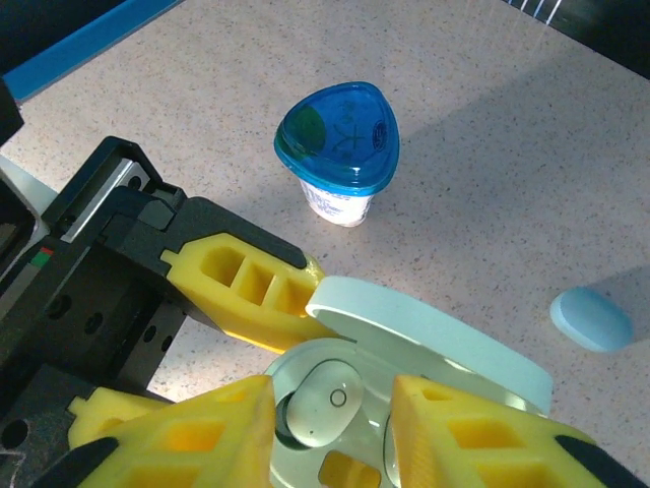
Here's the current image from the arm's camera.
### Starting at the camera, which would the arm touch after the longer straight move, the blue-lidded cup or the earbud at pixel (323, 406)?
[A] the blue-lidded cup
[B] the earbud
A

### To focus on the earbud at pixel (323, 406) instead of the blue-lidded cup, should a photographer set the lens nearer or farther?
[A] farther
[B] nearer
B

